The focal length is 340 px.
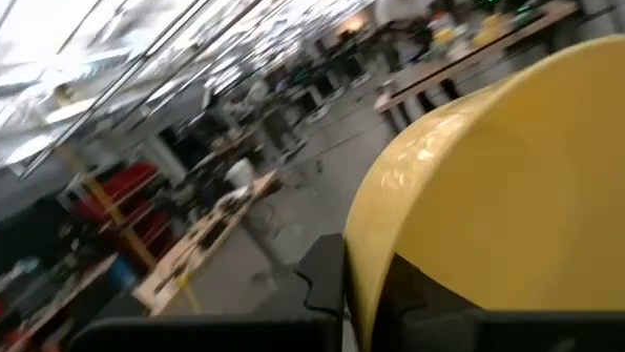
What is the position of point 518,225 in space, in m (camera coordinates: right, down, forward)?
(0.083, 0.020, 0.136)

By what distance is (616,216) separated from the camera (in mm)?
129

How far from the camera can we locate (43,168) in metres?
4.32

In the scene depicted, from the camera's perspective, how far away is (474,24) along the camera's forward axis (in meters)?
2.33

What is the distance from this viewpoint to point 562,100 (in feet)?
0.37

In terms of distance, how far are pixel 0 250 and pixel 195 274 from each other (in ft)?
10.83

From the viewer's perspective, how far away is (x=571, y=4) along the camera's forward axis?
6.093ft

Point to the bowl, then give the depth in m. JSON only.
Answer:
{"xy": [516, 187], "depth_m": 0.133}

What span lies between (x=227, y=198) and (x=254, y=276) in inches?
33.15

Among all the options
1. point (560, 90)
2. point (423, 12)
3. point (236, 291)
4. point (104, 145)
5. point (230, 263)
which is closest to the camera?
point (560, 90)

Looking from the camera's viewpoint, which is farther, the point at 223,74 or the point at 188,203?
the point at 223,74

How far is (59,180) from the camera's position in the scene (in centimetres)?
437.1

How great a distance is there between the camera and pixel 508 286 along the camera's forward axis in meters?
0.14

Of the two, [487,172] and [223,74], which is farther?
[223,74]

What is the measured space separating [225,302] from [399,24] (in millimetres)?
2782

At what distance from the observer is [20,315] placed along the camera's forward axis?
140.5 cm

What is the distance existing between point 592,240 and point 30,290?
490.8 cm

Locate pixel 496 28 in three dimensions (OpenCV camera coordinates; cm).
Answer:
(114.7, -91.8, 213.0)
